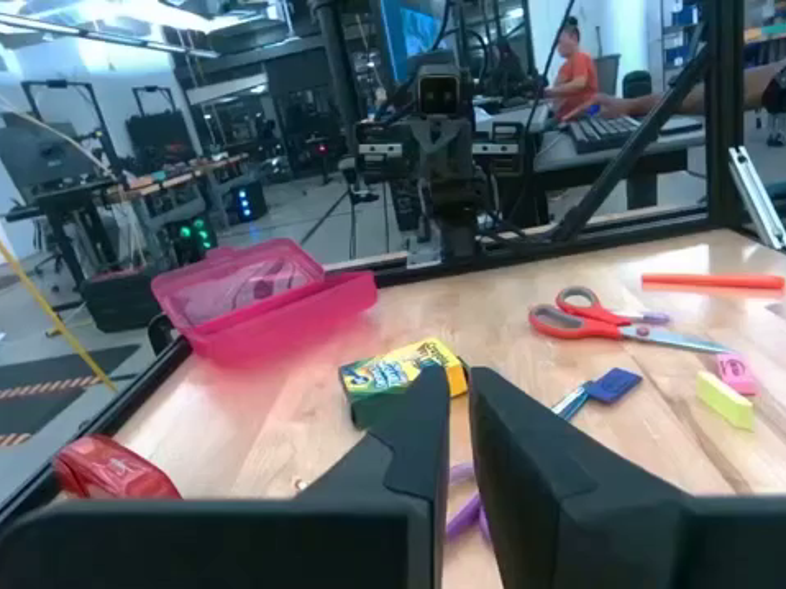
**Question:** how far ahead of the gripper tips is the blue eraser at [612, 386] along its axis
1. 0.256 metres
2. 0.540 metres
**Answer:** 1

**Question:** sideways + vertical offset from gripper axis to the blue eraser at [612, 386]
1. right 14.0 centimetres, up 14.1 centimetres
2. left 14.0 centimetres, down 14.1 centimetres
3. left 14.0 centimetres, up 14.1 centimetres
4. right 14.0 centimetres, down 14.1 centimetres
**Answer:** 4

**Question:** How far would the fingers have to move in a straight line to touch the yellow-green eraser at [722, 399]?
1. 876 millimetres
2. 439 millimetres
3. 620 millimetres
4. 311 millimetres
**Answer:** 4

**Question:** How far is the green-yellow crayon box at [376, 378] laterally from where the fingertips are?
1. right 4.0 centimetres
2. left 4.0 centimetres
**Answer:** 2

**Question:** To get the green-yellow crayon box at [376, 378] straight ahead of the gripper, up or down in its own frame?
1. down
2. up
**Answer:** 1

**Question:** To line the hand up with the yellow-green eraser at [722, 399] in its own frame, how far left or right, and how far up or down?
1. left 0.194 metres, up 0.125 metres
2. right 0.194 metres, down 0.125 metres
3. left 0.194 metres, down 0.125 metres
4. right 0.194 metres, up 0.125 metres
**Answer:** 2

